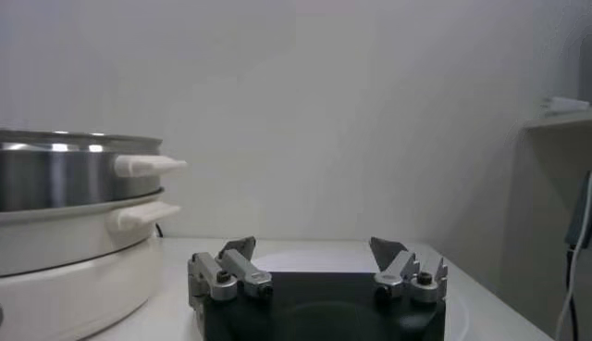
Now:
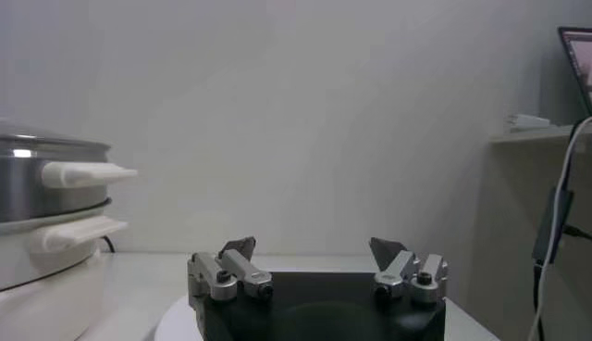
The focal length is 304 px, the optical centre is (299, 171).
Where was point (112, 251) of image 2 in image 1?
[161, 236]
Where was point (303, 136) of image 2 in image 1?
[332, 127]
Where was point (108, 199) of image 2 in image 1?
[161, 188]
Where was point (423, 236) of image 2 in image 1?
[451, 222]
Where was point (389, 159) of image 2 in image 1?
[417, 147]
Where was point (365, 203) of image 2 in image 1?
[393, 190]
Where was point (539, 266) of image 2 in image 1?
[572, 251]
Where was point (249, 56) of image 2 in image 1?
[278, 51]
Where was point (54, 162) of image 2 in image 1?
[122, 155]
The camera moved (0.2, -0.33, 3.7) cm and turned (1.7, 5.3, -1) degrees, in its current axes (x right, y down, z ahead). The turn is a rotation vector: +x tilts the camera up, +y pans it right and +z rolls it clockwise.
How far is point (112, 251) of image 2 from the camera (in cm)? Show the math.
Match in image 1: (161, 236)
Lens distortion: small
With the camera's turn undone = (161, 236) rotated by (-1.7, -5.3, 1) degrees = (123, 246)
Shift in x = 123 − 112 = 11 px
Pixels from centre = 123 − 299 = -176 px
Depth = (focal length × move right − pixels from centre × move ahead) ÷ shift = (304 × 0.2 − (-176) × 3.7) ÷ 11 = (60.8 − (-651.2)) ÷ 11 = 712 ÷ 11 = 64.7 cm
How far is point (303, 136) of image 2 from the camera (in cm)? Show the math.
Match in image 1: (332, 127)
Lens distortion: small
With the camera's turn undone = (332, 127) rotated by (-1.7, -5.3, 1) degrees = (304, 137)
Shift in x = 304 − 303 = 1 px, too small to triangulate
Estimated depth ≈ 69.5 cm
